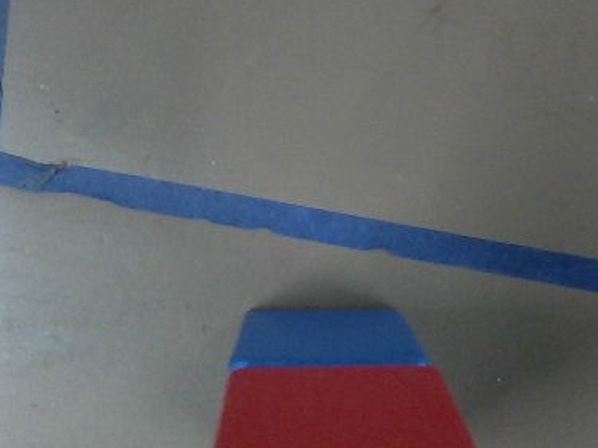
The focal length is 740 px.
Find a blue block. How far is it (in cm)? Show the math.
Position in the image: (278, 337)
Endpoints: (237, 339), (413, 335)
Apparent size = sqrt((413 - 237)**2 + (339 - 335)**2) = 176 px
Real size ~ 4.7 cm
Depth = focal length * real size / apparent size = 740 * 4.7 / 176 = 19.8 cm
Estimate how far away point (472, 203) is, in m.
0.219
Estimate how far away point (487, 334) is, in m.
0.226
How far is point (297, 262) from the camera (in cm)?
22.3
